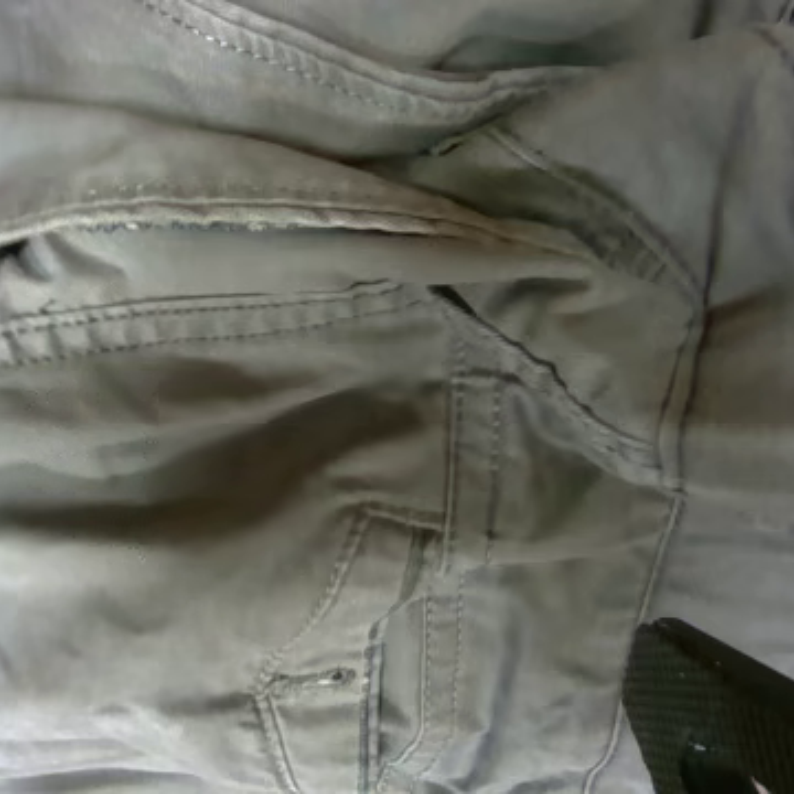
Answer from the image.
Question: Quick check: fingertips to the fly near <444, 519>, along the approach axis, how far? (Unit: cm) Answer in JSON.
Answer: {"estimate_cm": 8.1}

Question: How far do I shift left or right to line up with the fly near <444, 519>? (Unit: cm) Answer in JSON. Positive means right.
Answer: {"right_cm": 3.8}

